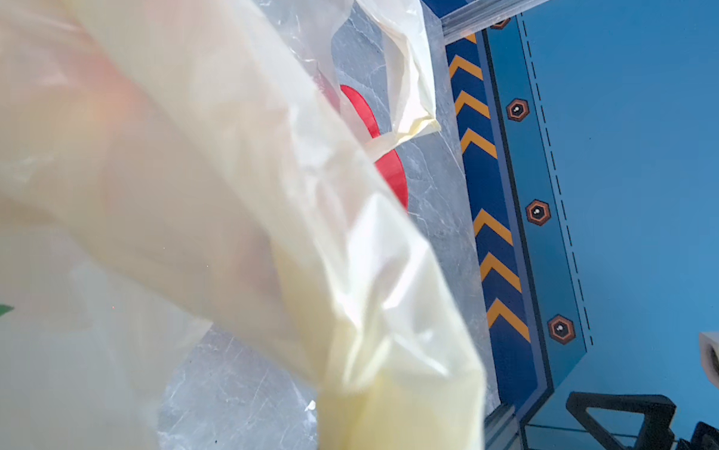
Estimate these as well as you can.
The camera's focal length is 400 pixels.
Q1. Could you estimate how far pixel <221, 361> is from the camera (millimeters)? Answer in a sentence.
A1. In camera coordinates, pixel <221, 361> has a depth of 312 millimetres.

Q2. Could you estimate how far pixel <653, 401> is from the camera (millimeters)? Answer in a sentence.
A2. In camera coordinates, pixel <653, 401> has a depth of 350 millimetres.

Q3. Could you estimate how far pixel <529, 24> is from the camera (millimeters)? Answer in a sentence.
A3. In camera coordinates, pixel <529, 24> has a depth of 779 millimetres.

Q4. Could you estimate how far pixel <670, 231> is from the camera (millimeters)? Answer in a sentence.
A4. In camera coordinates, pixel <670, 231> has a depth of 653 millimetres.

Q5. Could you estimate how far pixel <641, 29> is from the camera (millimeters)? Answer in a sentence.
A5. In camera coordinates, pixel <641, 29> has a depth of 667 millimetres.

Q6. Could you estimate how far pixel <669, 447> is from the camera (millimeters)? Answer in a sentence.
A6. In camera coordinates, pixel <669, 447> has a depth of 348 millimetres.

